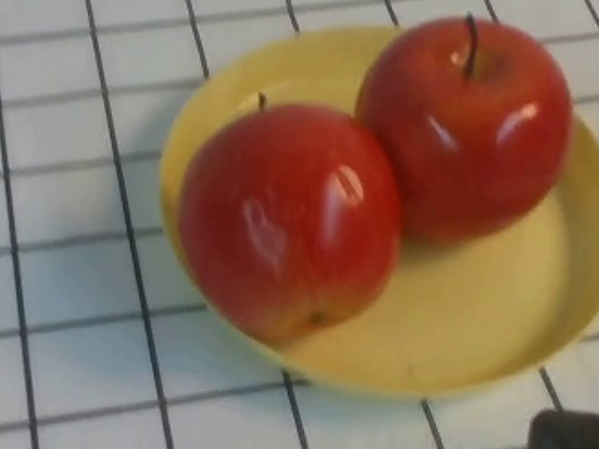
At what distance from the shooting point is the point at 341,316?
0.389 metres

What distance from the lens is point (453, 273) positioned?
44.3 cm

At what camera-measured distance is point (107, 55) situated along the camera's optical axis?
51.1 cm

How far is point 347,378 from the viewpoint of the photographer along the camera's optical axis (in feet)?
1.332

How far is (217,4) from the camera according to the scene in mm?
537

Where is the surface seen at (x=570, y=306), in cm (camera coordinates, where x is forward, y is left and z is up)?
(43.4, -10.2, -3.2)

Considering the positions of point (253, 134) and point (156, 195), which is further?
point (156, 195)

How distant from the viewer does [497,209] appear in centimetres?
41.0

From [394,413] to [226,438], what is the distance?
63mm

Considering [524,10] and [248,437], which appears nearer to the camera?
[248,437]

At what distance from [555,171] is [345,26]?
132 millimetres

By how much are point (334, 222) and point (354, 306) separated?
37mm

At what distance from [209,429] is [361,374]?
2.35 inches

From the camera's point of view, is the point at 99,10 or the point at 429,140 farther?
the point at 99,10

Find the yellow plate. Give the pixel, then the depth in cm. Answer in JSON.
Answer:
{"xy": [479, 321], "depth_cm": 43.1}

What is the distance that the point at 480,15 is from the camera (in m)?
0.544

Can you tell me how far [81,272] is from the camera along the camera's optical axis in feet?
1.432

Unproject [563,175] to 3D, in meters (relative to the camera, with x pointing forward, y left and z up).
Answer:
(0.468, -0.107, 0.020)
